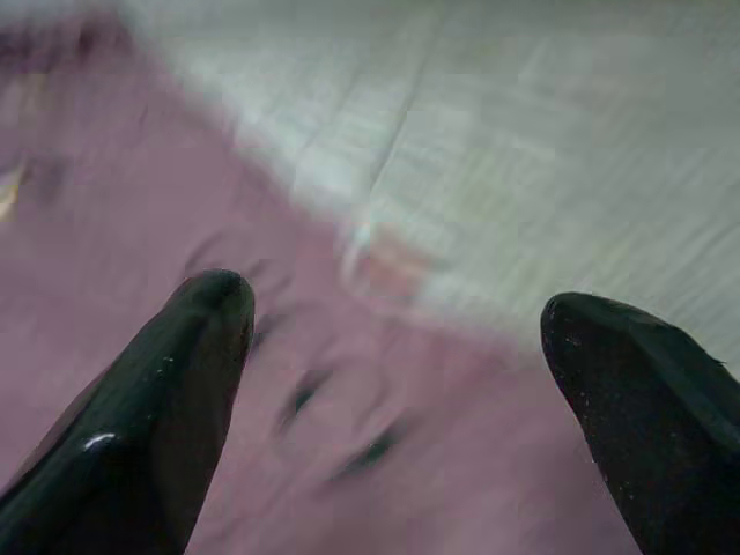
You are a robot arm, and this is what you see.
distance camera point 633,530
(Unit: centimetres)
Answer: 7.4
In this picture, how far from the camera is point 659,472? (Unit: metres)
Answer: 0.067
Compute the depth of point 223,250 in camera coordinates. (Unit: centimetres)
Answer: 34.2
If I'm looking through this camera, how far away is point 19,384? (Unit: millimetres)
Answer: 270
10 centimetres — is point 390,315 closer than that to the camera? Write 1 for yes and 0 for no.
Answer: 0
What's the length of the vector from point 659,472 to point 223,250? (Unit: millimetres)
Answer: 316
